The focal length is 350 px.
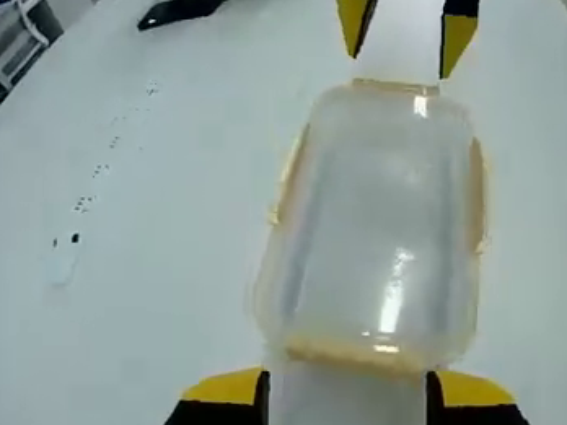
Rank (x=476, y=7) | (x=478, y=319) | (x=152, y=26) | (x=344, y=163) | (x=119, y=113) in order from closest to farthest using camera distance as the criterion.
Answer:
(x=476, y=7) → (x=478, y=319) → (x=344, y=163) → (x=119, y=113) → (x=152, y=26)

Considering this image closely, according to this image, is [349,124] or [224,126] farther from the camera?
[224,126]

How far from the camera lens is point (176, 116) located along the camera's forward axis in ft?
1.18

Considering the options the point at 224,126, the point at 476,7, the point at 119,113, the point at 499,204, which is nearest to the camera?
the point at 476,7

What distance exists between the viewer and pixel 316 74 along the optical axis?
34.9 cm

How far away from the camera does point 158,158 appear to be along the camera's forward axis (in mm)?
331

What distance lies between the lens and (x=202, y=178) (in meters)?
0.30

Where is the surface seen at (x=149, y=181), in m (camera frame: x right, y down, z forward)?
(-0.132, -0.029, 0.317)

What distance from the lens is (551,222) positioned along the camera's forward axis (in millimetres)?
210

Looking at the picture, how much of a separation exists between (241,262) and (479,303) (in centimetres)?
17.1

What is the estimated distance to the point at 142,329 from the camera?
24.2cm

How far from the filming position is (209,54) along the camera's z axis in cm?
41.8

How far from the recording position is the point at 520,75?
0.978ft

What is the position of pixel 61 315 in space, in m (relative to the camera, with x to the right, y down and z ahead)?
(-0.215, 0.092, 0.265)

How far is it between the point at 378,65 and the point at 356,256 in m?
0.22

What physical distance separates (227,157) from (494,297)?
0.25 m

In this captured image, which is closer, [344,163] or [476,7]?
[476,7]

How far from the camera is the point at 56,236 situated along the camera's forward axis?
1.033 ft

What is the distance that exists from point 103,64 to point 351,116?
0.46 metres

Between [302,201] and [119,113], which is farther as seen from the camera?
[119,113]

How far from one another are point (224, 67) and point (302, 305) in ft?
0.99

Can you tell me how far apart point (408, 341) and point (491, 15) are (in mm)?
463

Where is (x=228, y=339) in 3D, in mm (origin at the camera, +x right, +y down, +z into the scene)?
(-40, 86, 225)
